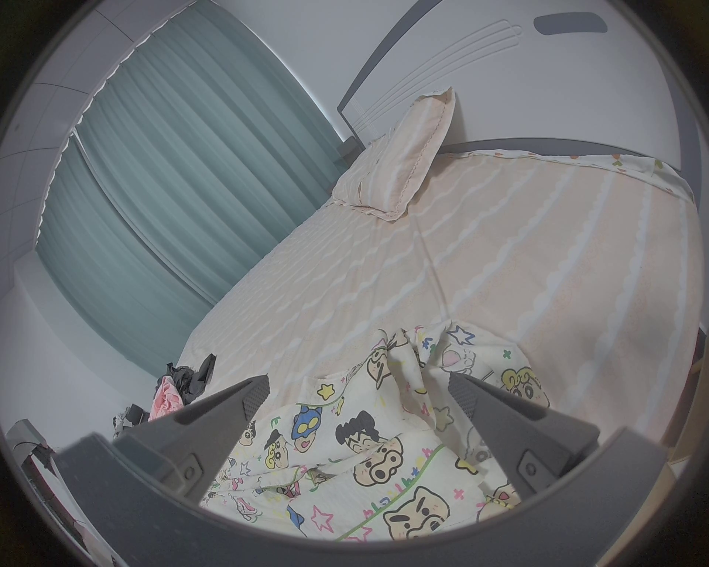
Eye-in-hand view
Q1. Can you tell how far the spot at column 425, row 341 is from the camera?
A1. 0.162 metres

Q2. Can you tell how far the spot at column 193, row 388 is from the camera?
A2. 0.472 metres

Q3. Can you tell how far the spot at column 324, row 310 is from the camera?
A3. 0.352 metres

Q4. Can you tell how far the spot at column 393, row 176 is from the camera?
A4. 0.447 metres

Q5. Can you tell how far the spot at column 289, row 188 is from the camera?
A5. 1.352 metres

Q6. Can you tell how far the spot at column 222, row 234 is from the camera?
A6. 1.304 metres

